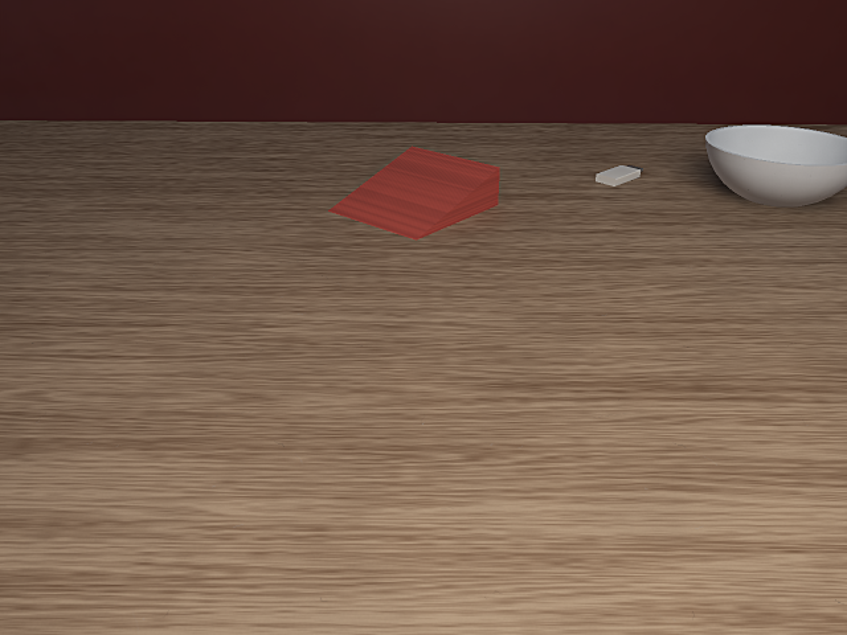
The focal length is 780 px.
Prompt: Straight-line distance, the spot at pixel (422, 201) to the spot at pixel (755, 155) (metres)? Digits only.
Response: 0.305

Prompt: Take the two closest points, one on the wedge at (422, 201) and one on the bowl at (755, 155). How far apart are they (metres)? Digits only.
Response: 0.170

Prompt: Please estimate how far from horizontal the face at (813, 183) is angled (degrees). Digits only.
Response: 65

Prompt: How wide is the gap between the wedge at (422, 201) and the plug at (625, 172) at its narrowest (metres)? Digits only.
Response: 0.109

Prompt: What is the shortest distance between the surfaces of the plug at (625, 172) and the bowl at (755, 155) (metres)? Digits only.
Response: 0.058

